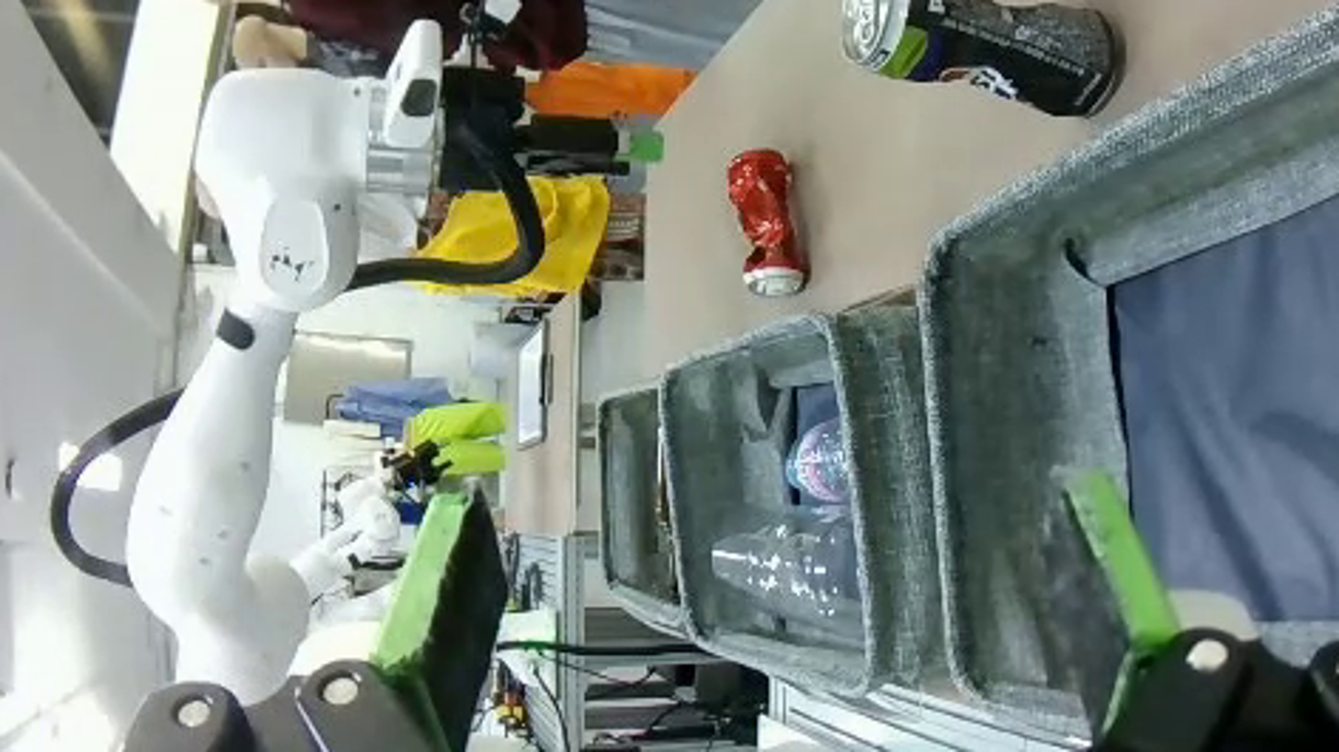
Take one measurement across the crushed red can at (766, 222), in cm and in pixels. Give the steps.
Actual size ≈ 12.1 cm
Edges: (754, 152), (779, 292)
Apparent size = √((779 − 754)² + (292 − 152)²) = 142 px
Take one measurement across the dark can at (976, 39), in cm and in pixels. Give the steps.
Actual size ≈ 14.1 cm
Edges: (843, 3), (1120, 78)
Apparent size = √((1120 − 843)² + (78 − 3)²) = 287 px
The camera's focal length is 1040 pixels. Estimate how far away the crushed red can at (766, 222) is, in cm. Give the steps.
Distance from the camera = focal length × actual size / apparent size = 1040 × 12.1 / 142 = 88.6 cm
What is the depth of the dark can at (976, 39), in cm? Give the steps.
Distance from the camera = focal length × actual size / apparent size = 1040 × 14.1 / 287 = 51.1 cm
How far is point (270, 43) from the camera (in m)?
2.492
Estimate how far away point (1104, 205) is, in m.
0.426
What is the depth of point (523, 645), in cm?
229.2
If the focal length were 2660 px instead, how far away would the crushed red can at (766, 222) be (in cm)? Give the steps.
Distance from the camera = focal length × actual size / apparent size = 2660 × 12.1 / 142 = 226.7 cm
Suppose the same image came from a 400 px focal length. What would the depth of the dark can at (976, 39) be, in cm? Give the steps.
Distance from the camera = focal length × actual size / apparent size = 400 × 14.1 / 287 = 19.7 cm
